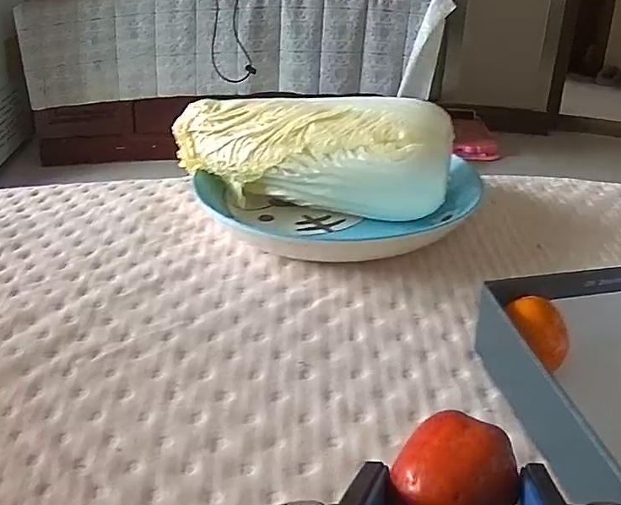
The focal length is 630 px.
How much extra depth does the grey box seen at <545, 405> have over the red apple seen at <454, 480>? Tell me briefly.
=> Around 4.4 inches, I think.
Is it the surface at <491, 114> or the surface at <116, 165> that's farther from the camera? Answer in a sentence.
=> The surface at <491, 114> is further away.
Which of the surface at <419, 482> or the Chinese cabbage seen at <314, 155> is the shorter distance from the camera? Tell me briefly.
=> The surface at <419, 482>.
Give the 3D distance separating the Chinese cabbage seen at <314, 155> and the red apple seen at <454, 480>. Tell me briefly.
=> roughly 11.8 inches
